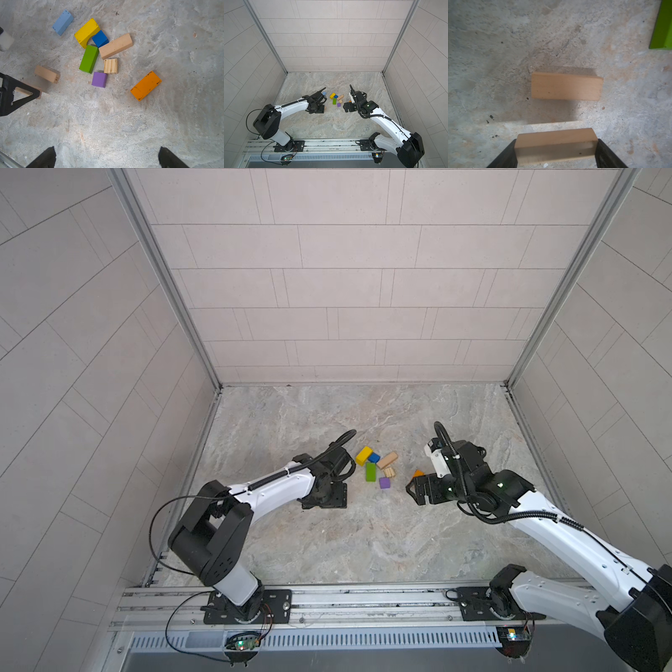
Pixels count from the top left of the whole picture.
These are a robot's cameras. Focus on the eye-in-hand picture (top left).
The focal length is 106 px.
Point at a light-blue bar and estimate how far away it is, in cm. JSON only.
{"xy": [63, 22], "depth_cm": 28.8}
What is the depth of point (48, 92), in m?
0.30
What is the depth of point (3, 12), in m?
0.39
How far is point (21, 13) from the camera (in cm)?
35.9
